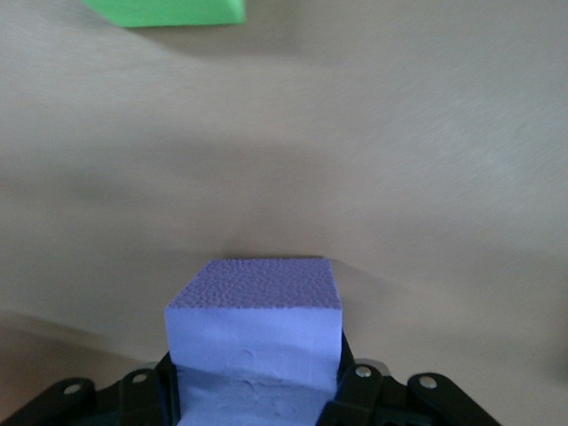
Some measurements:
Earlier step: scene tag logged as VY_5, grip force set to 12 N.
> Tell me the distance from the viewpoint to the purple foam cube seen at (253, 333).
110 millimeters
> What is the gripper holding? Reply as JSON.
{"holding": "purple block"}
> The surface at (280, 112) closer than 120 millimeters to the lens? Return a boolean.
false
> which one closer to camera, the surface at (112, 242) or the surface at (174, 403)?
the surface at (174, 403)
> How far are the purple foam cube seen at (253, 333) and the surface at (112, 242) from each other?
110 millimeters
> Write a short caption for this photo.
A robot gripper works above a plain pale surface with colored blocks in view.
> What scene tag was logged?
VY_5
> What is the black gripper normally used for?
Grasping and moving objects
